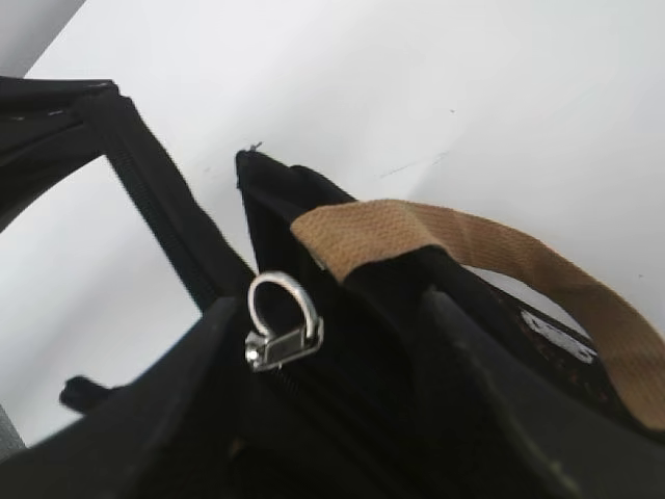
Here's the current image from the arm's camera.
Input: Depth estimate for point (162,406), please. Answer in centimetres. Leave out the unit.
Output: 7.5
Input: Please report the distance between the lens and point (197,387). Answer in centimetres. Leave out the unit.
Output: 8.2
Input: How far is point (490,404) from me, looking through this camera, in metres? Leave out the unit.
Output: 0.075
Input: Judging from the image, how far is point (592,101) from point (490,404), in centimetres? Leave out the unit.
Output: 29.1
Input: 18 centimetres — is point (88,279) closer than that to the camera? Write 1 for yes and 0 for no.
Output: 0
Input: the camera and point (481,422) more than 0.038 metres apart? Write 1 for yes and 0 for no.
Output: 1
